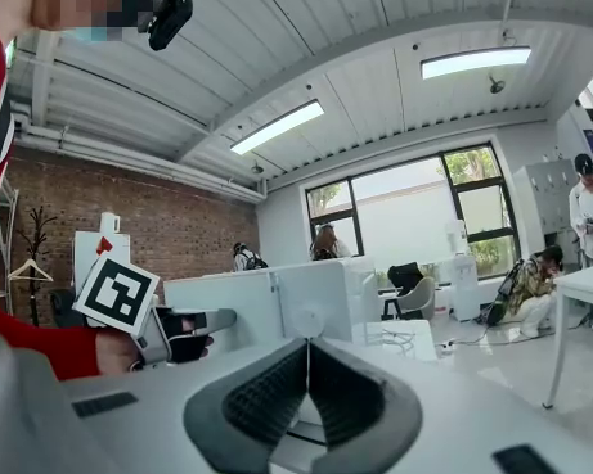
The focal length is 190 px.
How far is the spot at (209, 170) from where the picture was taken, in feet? 10.4 feet
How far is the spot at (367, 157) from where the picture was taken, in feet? 9.9 feet
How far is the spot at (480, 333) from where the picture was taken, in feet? 4.6 feet
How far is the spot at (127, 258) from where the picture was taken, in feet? 5.0 feet
